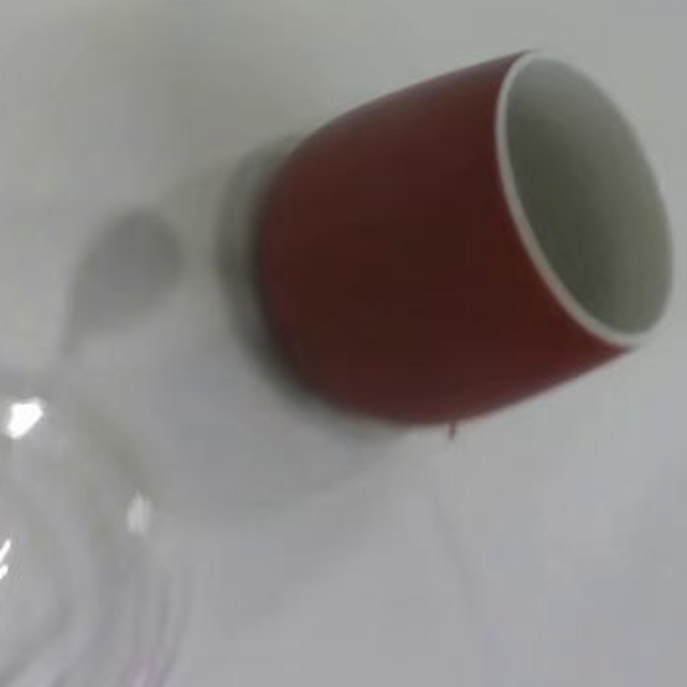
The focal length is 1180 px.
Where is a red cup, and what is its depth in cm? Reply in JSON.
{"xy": [467, 233], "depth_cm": 26.4}
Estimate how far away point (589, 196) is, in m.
0.320
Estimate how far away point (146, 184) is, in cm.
29.8
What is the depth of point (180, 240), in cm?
30.2
